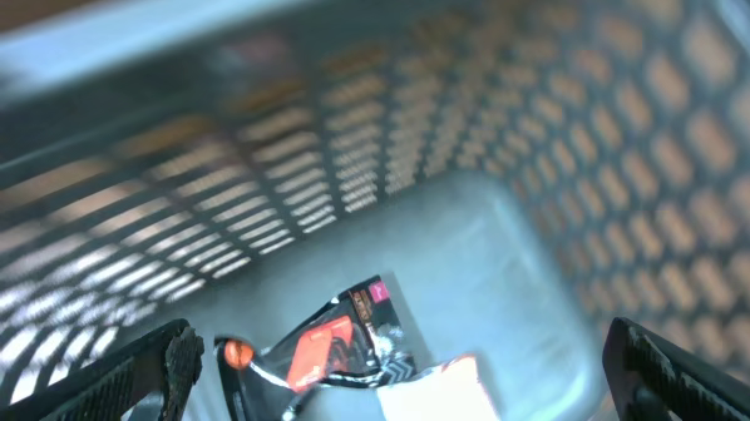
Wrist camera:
How far are the fingers' ends from the grey basket located at (595, 84), in inches? No need to be exact. Return JSON. Answer: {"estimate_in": 7}
